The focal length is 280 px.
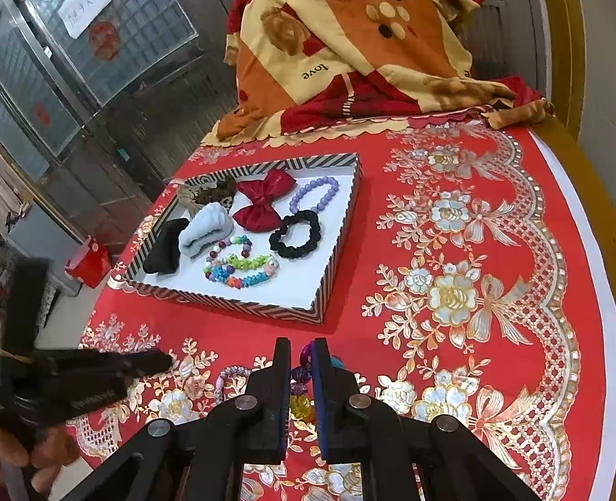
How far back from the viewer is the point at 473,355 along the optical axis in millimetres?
196

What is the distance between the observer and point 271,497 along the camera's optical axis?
169 mm

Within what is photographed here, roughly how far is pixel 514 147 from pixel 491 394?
0.36 metres

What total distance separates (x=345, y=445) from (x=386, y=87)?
564 mm

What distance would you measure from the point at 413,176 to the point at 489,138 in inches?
6.57

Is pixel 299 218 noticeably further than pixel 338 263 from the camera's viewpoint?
Yes

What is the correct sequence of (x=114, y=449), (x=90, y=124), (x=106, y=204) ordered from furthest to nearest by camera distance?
1. (x=106, y=204)
2. (x=90, y=124)
3. (x=114, y=449)

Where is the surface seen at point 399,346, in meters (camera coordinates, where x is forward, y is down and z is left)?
(0.227, 0.082, -0.081)

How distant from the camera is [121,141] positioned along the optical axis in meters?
1.06

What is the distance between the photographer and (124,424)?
0.25 meters

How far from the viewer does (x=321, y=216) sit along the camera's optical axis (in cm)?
35.2

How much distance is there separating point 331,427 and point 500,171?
385 millimetres

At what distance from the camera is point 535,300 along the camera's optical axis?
199 millimetres

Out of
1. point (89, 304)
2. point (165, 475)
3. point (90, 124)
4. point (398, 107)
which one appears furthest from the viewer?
point (89, 304)

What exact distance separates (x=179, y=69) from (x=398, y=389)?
1029 millimetres

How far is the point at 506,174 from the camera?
0.988 feet

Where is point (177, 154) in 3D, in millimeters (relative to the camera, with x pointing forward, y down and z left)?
(1080, -428, 555)

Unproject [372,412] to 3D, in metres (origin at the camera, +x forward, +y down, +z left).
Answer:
(0.070, 0.046, -0.019)

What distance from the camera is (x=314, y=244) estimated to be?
318 mm

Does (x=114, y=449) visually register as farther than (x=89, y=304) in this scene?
No

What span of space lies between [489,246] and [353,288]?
0.15 m

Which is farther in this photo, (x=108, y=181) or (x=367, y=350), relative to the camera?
(x=108, y=181)

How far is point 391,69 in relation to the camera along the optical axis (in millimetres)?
431
